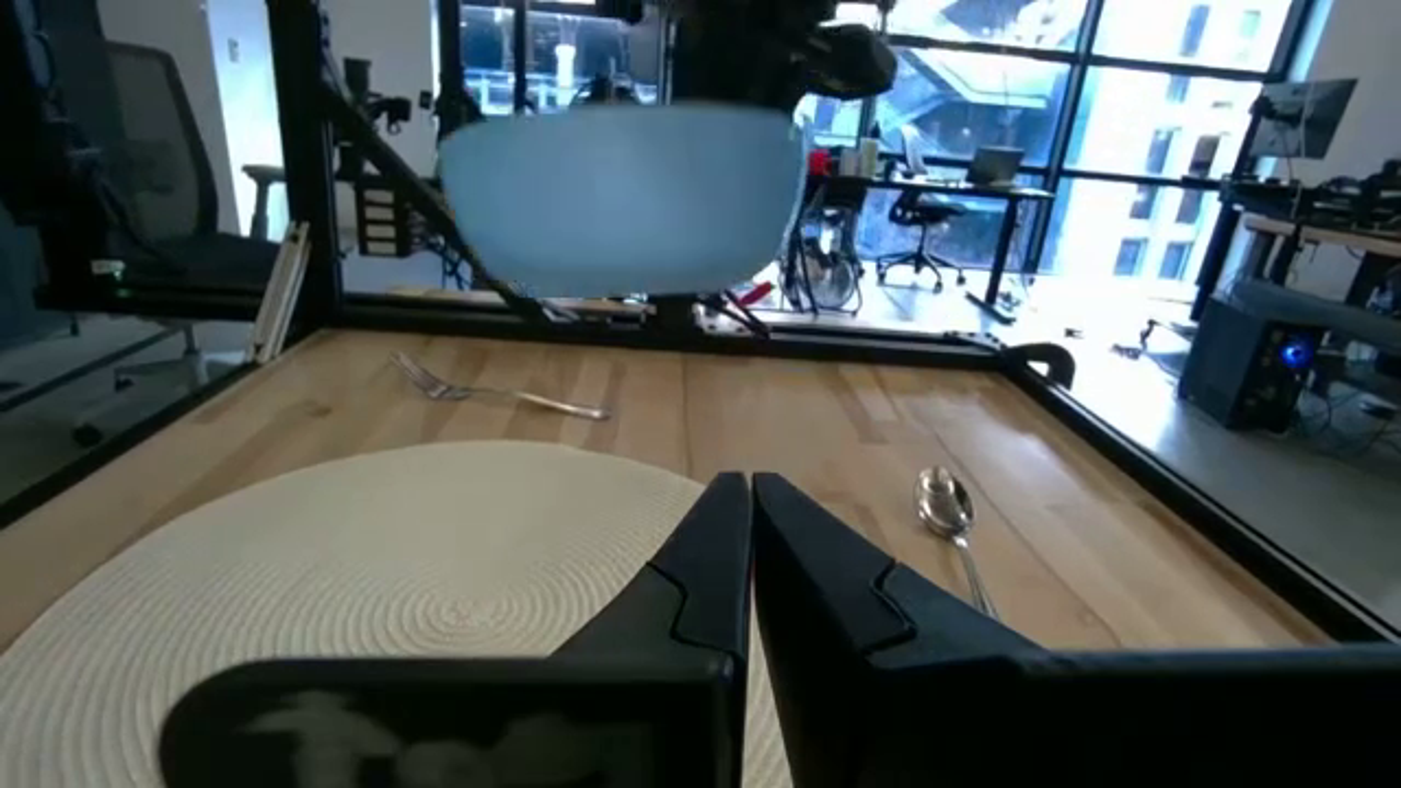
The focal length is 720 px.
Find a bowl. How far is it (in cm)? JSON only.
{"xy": [616, 200], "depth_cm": 27.1}
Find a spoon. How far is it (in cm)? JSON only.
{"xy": [942, 495], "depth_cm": 46.9}
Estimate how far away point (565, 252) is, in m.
0.28
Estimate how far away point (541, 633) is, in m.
0.34
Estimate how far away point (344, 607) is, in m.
0.34
